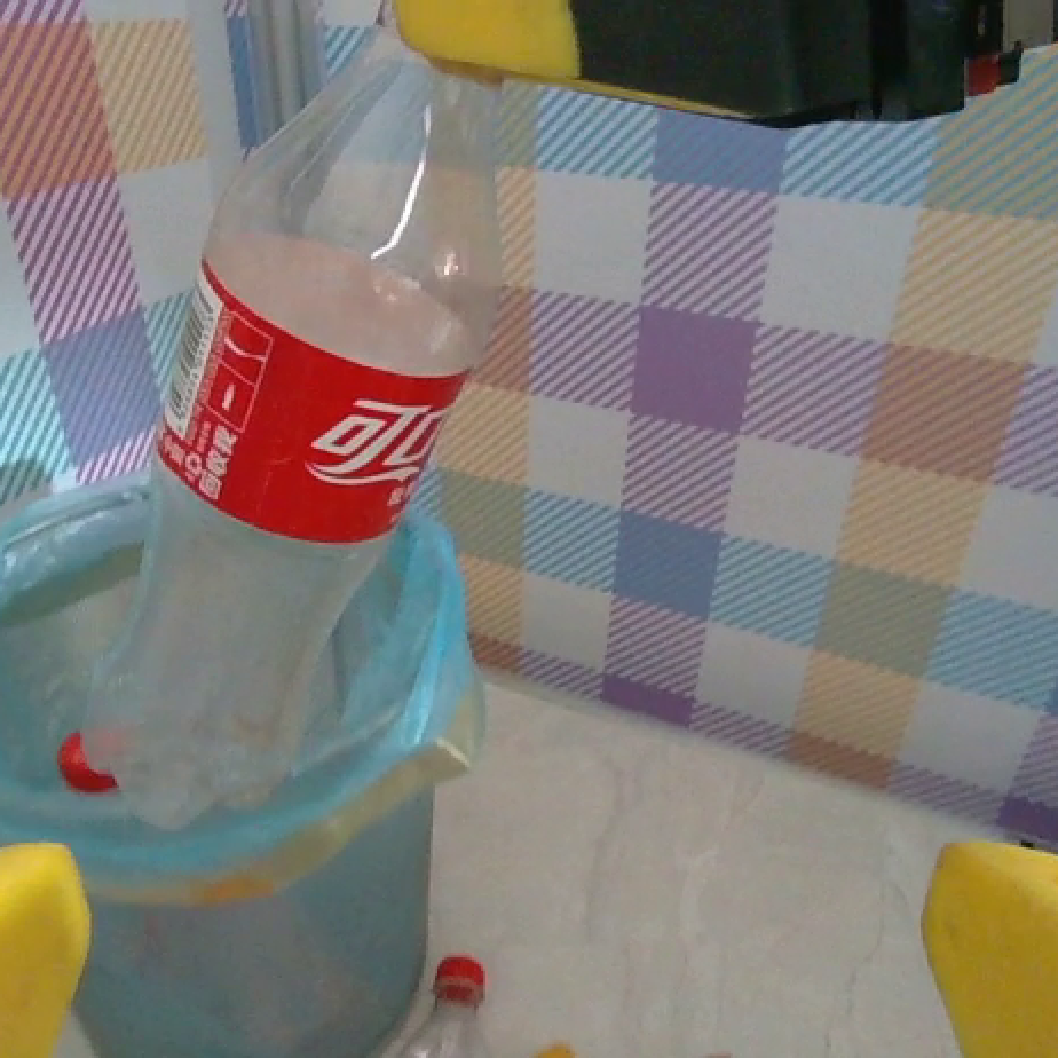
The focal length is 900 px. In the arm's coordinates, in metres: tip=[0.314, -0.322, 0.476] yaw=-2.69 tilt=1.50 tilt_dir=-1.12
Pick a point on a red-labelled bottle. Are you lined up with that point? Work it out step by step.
Red-labelled bottle: at (317, 438)
Where the gripper would land if it went straight down: below the picture
Error right in the picture ≈ -0.037 m
Error up in the picture ≈ 0.106 m
Picture right, in the arm's axes = (cos(yaw), sin(yaw)) = (cos(-2.69), sin(-2.69)) = (-0.900, -0.436)
Picture up, in the arm's axes = (-sin(yaw), cos(yaw)) = (0.436, -0.900)
Move = error right × picture right + error up × picture up = -0.037 × (-0.900, -0.436) + 0.106 × (0.436, -0.900) = (0.080, -0.079) m
Goal = tip + move = (0.314, -0.322) + (0.080, -0.079) = (0.394, -0.401) m
Length of the move = √(0.080² + (-0.079)²) = 0.112 m
Lined up (within 0.02 m)? 0.112 ≥ 0.02, so no
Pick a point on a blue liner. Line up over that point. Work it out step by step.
Blue liner: at (431, 665)
Where the gripper would land if it went straight down: below the picture
Error right in the picture ≈ -0.028 m
Error up in the picture ≈ 0.250 m
Picture right, in the arm's axes = (cos(yaw), sin(yaw)) = (cos(-2.69), sin(-2.69)) = (-0.900, -0.436)
Picture up, in the arm's axes = (-sin(yaw), cos(yaw)) = (0.436, -0.900)
Move = error right × picture right + error up × picture up = -0.028 × (-0.900, -0.436) + 0.250 × (0.436, -0.900) = (0.134, -0.213) m
Goal = tip + move = (0.314, -0.322) + (0.134, -0.213) = (0.448, -0.535) m
Length of the move = √(0.134² + (-0.213)²) = 0.252 m
Lined up before the move (within 0.02 m)? 0.252 ≥ 0.02, so no
